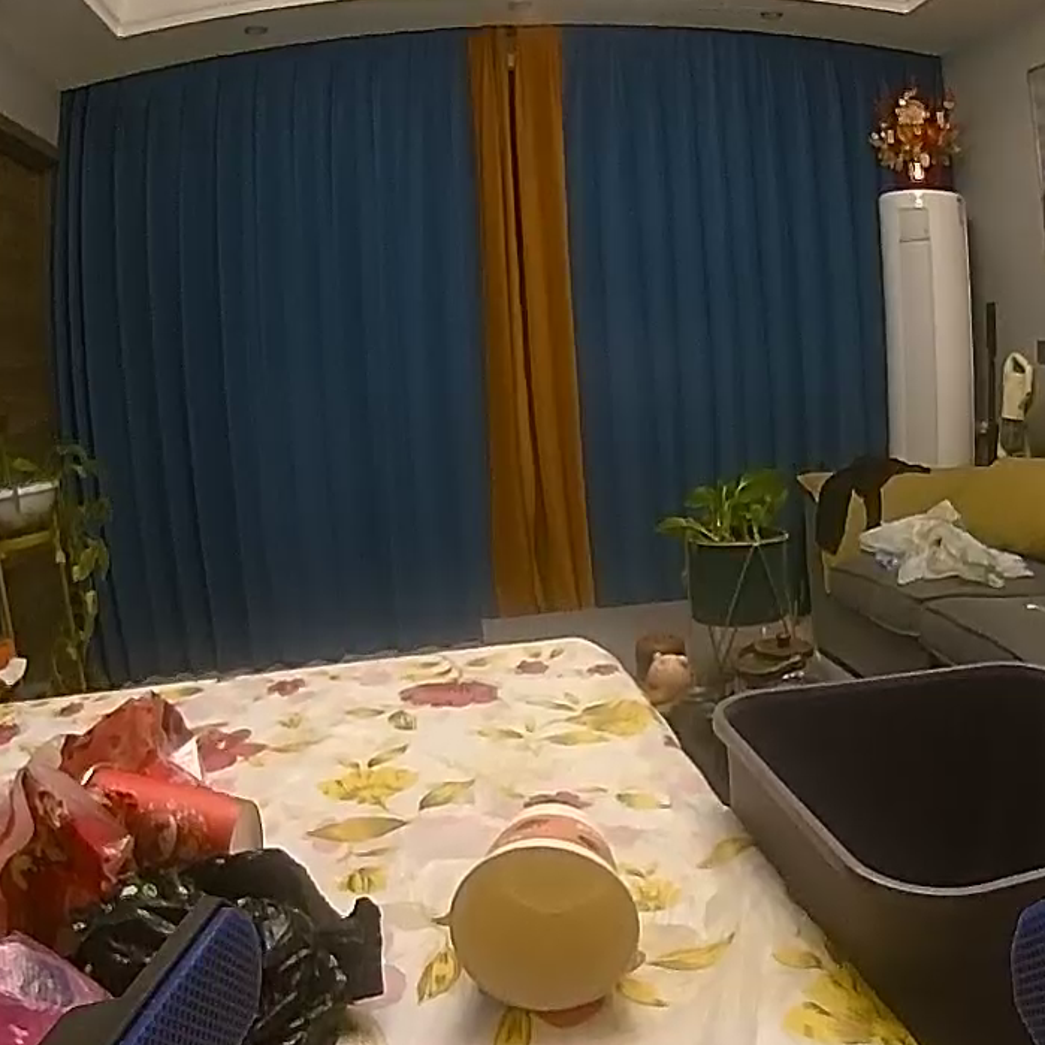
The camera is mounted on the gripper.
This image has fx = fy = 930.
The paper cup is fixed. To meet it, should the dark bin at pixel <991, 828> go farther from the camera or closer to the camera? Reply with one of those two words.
closer
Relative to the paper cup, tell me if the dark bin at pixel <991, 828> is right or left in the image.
right
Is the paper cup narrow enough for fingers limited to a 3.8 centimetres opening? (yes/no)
No
